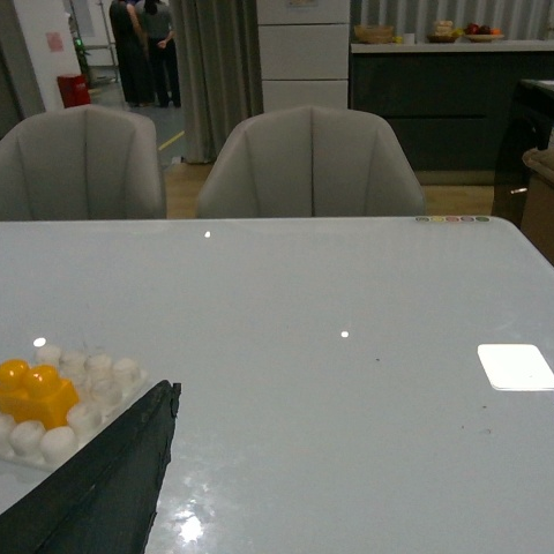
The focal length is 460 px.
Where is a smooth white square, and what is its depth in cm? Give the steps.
Location: (516, 365)
Opposite edges: (483, 367), (549, 367)
Apparent size = 549 - 483 = 66 px
Real size: about 7.5 cm
Depth = focal length * real size / apparent size = 460 * 7.5 / 66 = 52.3 cm
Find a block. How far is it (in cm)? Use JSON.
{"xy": [34, 394], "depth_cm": 40.0}
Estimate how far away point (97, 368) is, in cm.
46.6
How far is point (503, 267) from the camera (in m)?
0.709
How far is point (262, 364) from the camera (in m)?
0.519
